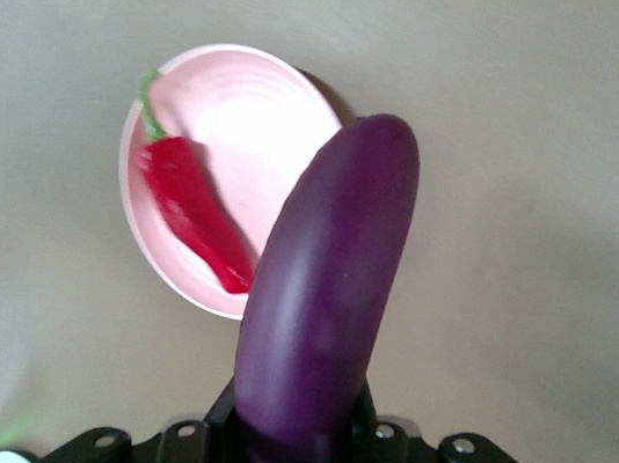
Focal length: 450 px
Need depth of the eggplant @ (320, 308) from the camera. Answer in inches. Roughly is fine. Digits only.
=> 4
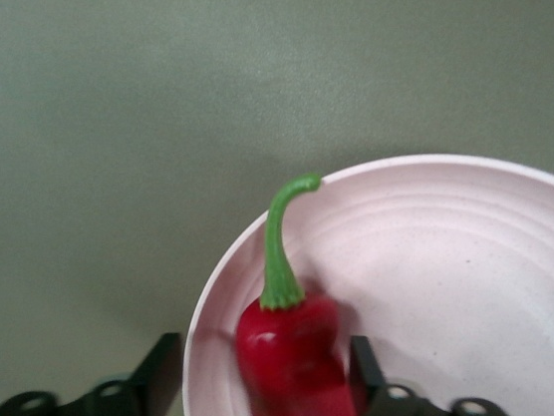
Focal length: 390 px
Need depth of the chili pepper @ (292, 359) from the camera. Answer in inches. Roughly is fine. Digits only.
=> 5
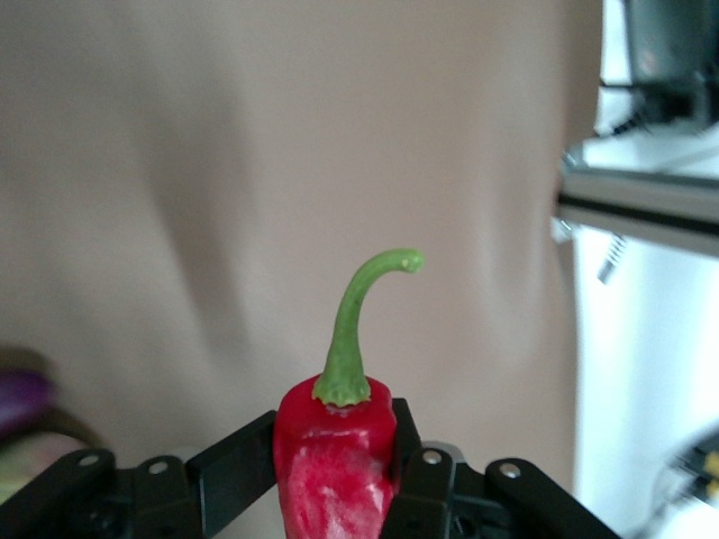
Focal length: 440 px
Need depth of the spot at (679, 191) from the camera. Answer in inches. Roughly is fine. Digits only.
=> 10
